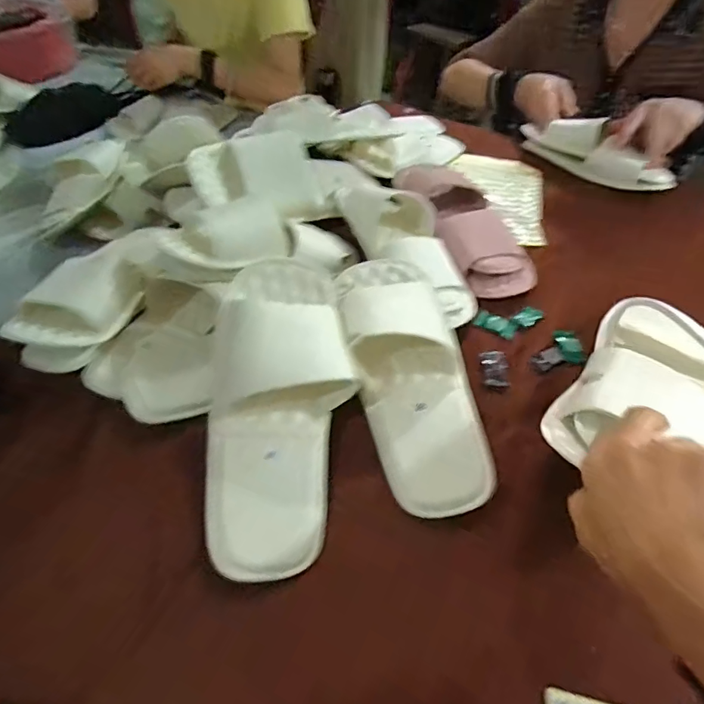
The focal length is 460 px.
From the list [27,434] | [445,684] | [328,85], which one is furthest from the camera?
[328,85]

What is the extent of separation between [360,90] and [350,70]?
0.220ft

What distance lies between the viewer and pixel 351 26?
1245mm

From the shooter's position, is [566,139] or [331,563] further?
[566,139]

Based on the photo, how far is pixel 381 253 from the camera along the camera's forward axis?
538 mm

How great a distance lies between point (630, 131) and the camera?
2.255ft

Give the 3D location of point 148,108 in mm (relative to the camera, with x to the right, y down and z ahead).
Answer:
(-452, -540, 985)

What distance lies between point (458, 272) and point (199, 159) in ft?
1.12

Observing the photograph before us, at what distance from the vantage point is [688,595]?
0.22m

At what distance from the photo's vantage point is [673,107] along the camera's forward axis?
68.7 cm

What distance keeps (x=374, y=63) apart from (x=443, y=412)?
1.27m

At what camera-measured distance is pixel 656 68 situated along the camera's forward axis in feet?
2.67

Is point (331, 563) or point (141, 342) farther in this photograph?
point (141, 342)

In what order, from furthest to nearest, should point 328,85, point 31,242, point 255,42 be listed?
point 328,85
point 255,42
point 31,242

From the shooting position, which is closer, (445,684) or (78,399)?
(445,684)

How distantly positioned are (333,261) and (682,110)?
0.59 m

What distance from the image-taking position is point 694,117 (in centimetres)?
69.0

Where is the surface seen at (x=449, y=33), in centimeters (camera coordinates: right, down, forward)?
(47.8, -156.8, 221.5)

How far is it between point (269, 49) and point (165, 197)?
1.716 feet

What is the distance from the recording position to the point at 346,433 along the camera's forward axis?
408 mm

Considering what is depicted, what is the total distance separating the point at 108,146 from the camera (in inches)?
33.05

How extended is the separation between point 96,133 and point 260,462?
0.93 meters

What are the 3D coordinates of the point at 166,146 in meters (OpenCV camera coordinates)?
(-0.264, -0.293, 0.637)
